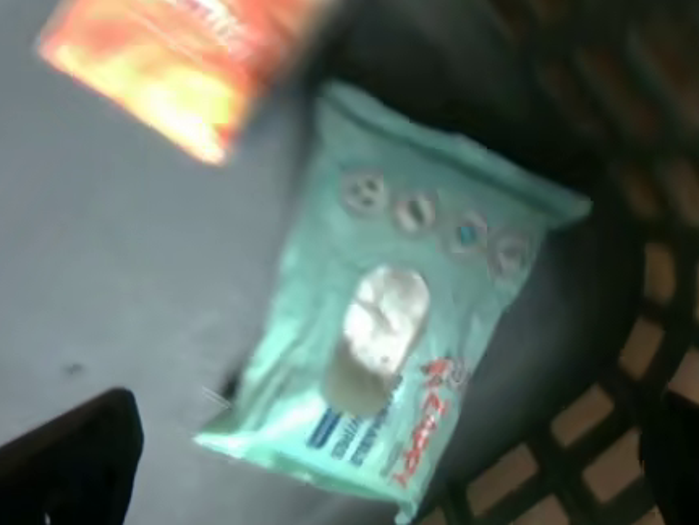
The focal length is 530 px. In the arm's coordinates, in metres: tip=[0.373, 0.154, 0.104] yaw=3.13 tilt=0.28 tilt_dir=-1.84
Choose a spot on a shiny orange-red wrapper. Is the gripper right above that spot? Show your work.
Shiny orange-red wrapper: pixel (186, 20)
Where the gripper would land: (365, 289)
Error right in the image ~ -0.050 m
Error up in the image ~ 0.081 m
Image right, in the arm's axes = (cos(yaw), sin(yaw)) = (cos(3.13), sin(3.13)) = (-1.000, 0.012)
Image up, in the arm's axes = (-sin(yaw), cos(yaw)) = (-0.012, -1.000)
Move = error right * image right + error up * image up = -0.050 * (-1.000, 0.012) + 0.081 * (-0.012, -1.000) = (0.049, -0.082) m
New position = tip + move = (0.373, 0.154) + (0.049, -0.082) = (0.422, 0.072) m
Length of the move = sqrt(0.049**2 + (-0.082)**2) = 0.096 m
Lined up (within 0.02 m)? 0.096 >= 0.02, so no
